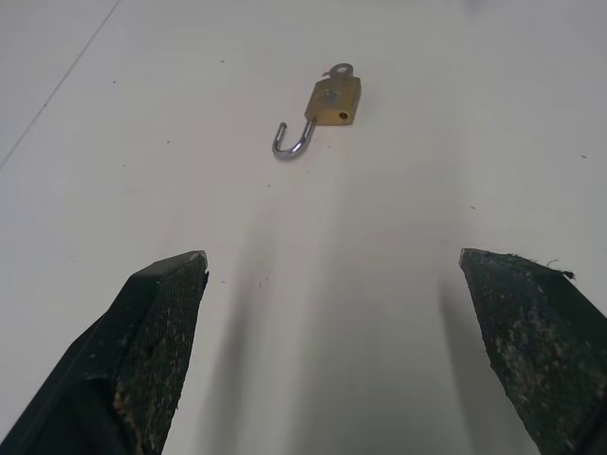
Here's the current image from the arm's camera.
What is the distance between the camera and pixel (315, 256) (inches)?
5.6 in
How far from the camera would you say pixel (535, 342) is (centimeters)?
7.1 cm
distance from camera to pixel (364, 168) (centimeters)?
15.5 cm
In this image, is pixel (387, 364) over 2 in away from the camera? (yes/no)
yes
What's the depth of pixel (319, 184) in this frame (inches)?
6.2 in
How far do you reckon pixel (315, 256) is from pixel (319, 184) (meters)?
0.033 m
